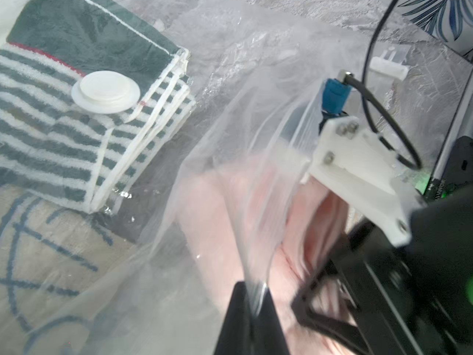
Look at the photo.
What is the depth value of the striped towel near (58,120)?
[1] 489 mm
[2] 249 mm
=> 2
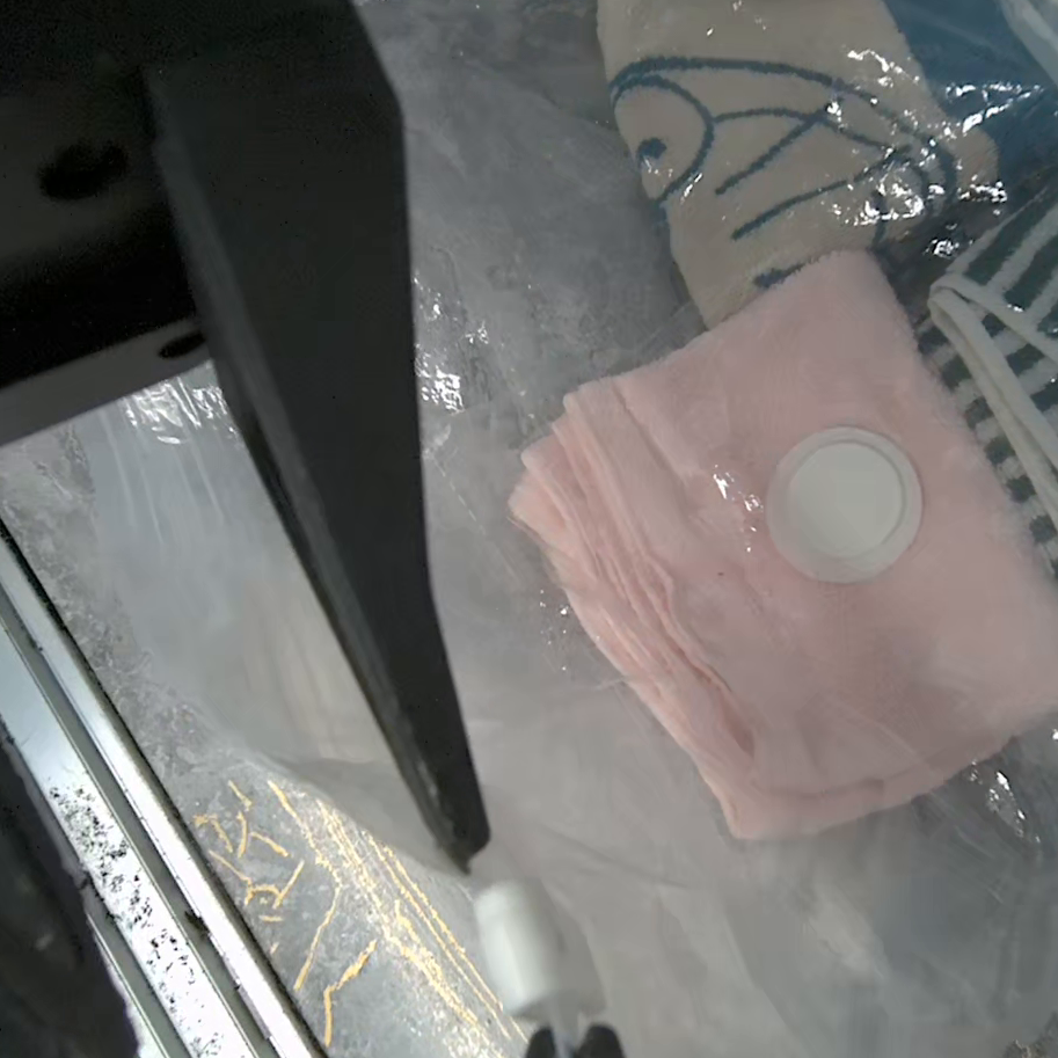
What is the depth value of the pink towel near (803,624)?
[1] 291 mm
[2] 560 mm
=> 1
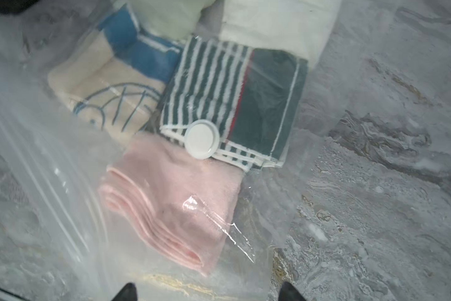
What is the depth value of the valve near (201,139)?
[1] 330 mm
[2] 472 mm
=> 1
